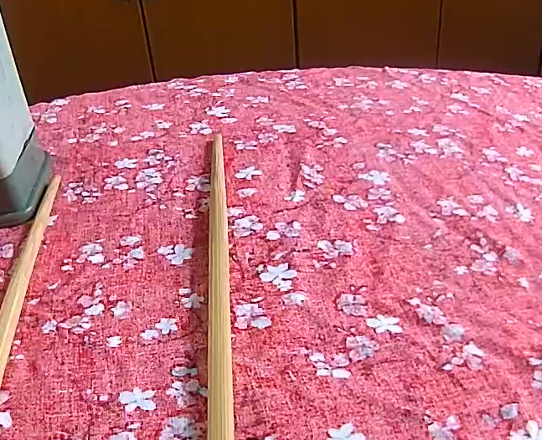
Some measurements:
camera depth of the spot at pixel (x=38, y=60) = 124 centimeters.
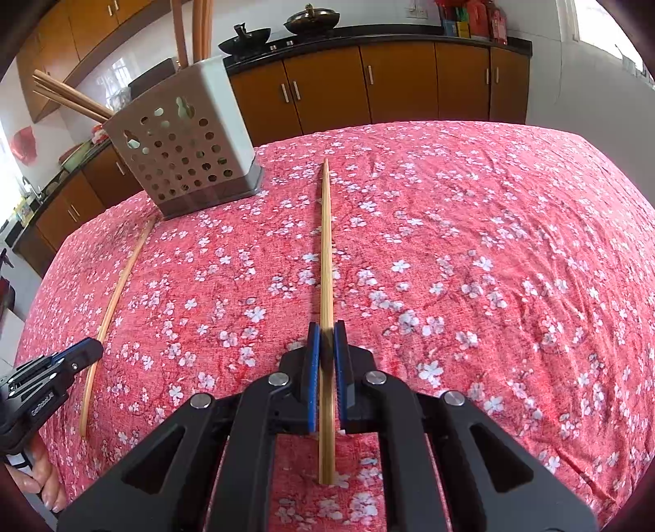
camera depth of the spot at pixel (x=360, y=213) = 20 centimeters.
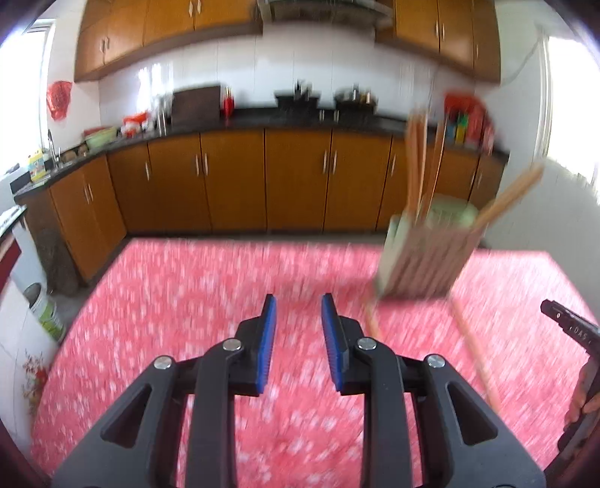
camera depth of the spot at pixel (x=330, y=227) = 160 centimeters.
